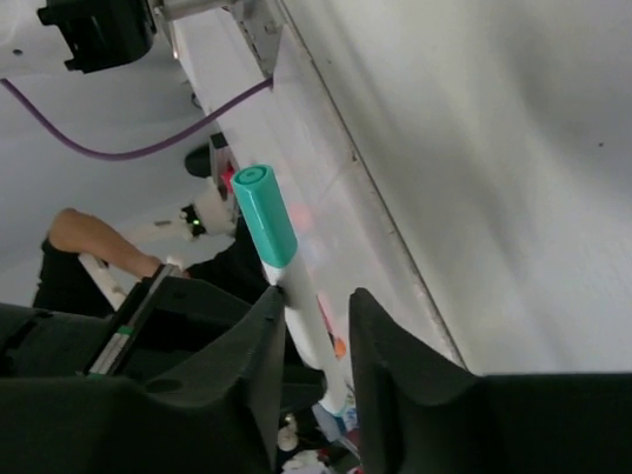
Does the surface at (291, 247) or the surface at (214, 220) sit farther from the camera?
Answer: the surface at (214, 220)
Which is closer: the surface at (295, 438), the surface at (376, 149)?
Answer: the surface at (376, 149)
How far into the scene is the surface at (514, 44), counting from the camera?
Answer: 7.1 in
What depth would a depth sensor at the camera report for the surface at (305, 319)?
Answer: 6.3 in
